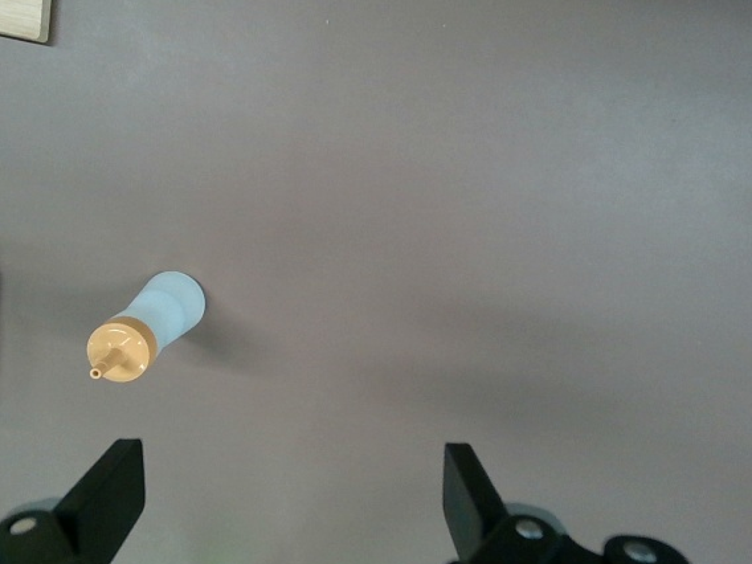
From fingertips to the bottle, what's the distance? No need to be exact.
The bottle is 12 inches away.
